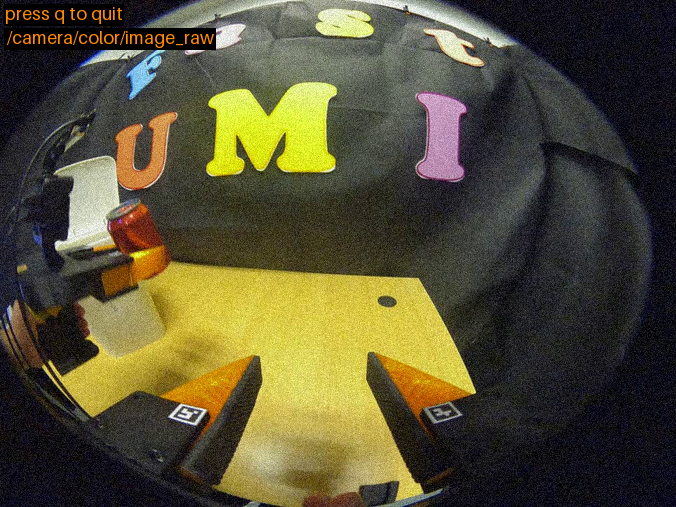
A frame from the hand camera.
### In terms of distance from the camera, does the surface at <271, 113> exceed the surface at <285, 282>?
No

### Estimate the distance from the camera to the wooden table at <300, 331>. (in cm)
46.7 centimetres

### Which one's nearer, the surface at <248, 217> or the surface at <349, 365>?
The surface at <349, 365>

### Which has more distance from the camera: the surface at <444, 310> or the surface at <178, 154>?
The surface at <444, 310>

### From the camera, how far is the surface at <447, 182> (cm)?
51.6 centimetres

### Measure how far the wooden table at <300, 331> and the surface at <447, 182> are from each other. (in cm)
55.5 centimetres

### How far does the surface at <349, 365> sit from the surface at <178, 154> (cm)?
74.9 centimetres

